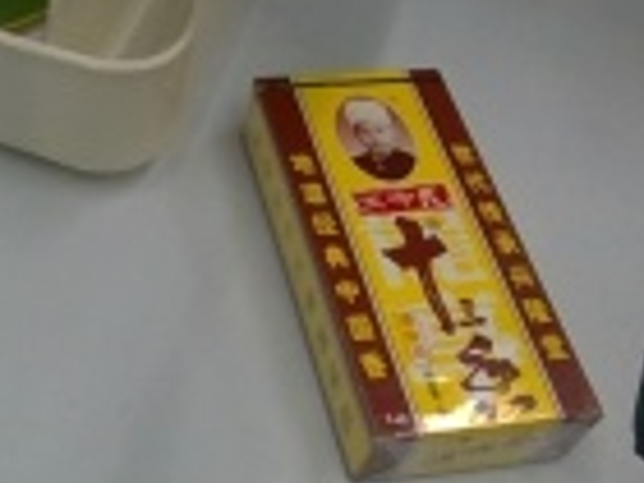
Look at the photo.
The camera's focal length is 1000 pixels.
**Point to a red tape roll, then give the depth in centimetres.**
Not visible

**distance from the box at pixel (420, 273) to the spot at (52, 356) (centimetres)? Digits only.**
9.7

